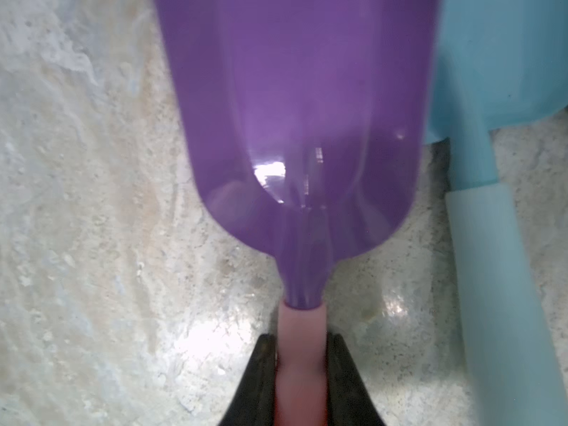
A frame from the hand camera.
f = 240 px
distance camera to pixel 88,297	10.4 cm.
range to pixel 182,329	10.1 cm.
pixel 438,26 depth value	7.3 cm.
